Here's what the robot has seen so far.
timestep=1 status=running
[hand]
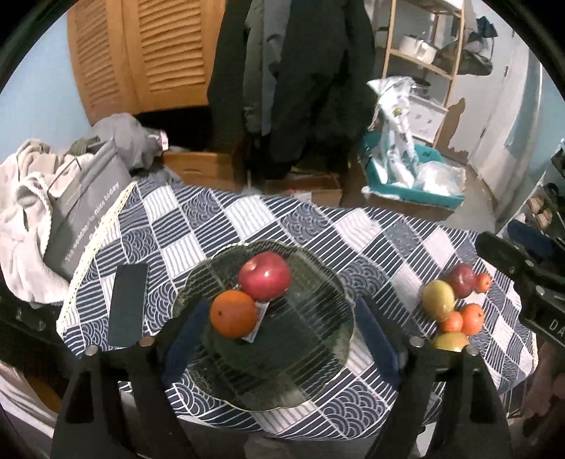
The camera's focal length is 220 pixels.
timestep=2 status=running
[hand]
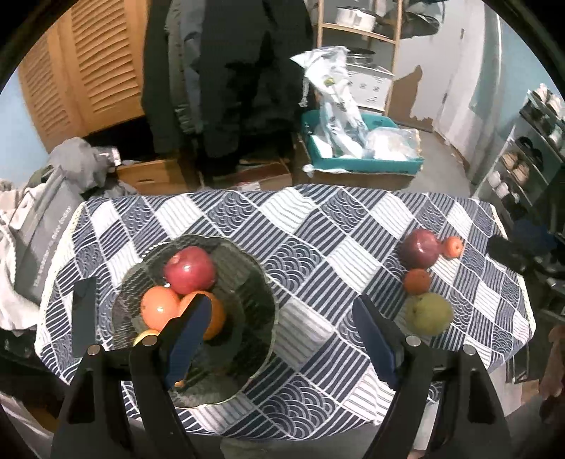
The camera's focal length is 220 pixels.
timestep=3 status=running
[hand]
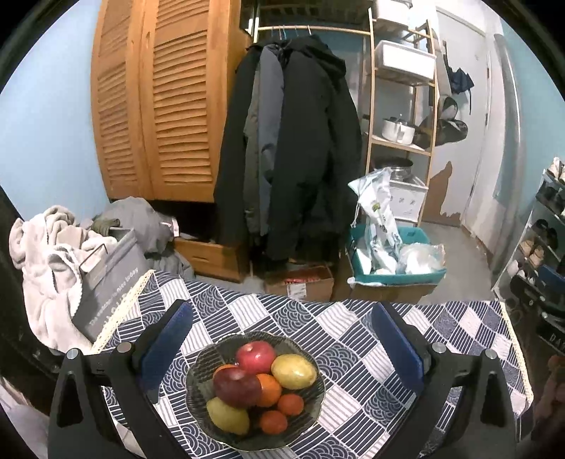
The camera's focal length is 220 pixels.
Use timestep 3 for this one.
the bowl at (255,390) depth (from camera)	10 inches
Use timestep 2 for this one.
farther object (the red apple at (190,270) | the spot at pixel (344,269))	The spot at pixel (344,269)
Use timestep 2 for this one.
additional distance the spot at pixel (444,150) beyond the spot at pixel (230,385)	42 inches
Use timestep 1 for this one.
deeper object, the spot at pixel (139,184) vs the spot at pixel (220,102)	The spot at pixel (220,102)
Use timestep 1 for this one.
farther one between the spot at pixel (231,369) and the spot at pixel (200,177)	The spot at pixel (200,177)
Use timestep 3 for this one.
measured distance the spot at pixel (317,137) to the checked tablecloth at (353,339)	21 inches
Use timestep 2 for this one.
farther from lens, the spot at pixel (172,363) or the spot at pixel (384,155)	The spot at pixel (384,155)
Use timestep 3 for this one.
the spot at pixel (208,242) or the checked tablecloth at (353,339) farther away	The spot at pixel (208,242)
